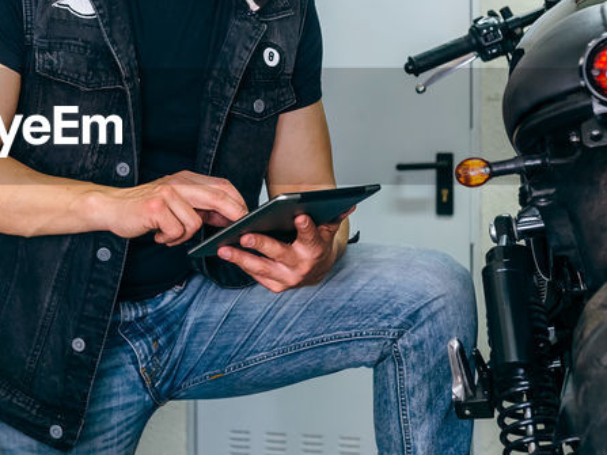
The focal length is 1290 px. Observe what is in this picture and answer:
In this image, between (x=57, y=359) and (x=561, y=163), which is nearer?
(x=561, y=163)

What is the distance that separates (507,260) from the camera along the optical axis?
149 centimetres

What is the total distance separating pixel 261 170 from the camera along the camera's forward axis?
215cm

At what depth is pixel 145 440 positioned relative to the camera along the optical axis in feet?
13.0

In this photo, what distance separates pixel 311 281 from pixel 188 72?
423 millimetres

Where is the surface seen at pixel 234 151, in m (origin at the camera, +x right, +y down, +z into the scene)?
(-0.11, -0.12, 2.09)

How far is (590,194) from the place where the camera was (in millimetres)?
1435

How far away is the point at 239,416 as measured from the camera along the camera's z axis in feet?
12.8

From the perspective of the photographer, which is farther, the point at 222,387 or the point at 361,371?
the point at 361,371

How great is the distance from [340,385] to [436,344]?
2.00 m

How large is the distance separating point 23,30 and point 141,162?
0.28 metres

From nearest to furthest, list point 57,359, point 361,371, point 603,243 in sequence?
point 603,243 < point 57,359 < point 361,371

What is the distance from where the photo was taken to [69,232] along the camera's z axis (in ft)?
6.10

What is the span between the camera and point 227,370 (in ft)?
6.33

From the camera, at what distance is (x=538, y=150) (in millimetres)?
1522

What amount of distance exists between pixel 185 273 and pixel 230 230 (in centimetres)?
41

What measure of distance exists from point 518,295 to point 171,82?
78 centimetres

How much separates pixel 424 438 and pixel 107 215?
53cm

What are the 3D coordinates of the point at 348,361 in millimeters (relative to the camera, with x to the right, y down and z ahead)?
(62, 192, 1887)

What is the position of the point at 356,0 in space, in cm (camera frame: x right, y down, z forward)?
(15, -66, 373)

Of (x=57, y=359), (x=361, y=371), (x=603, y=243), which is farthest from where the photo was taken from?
(x=361, y=371)

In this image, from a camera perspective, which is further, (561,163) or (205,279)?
(205,279)

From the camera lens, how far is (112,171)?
6.47 ft
